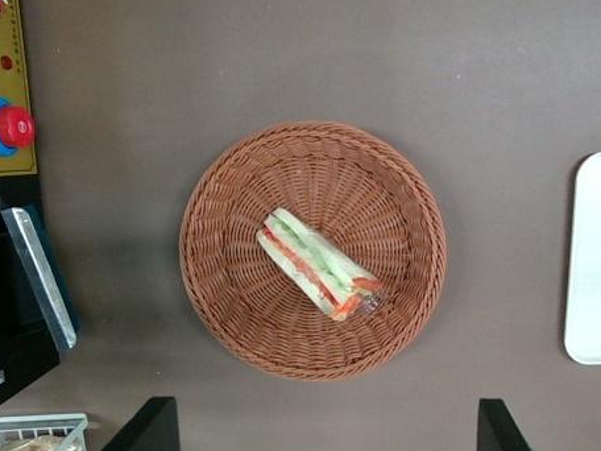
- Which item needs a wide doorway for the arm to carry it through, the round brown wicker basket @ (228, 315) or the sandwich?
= the round brown wicker basket
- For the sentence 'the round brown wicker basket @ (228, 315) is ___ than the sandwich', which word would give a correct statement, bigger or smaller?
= bigger
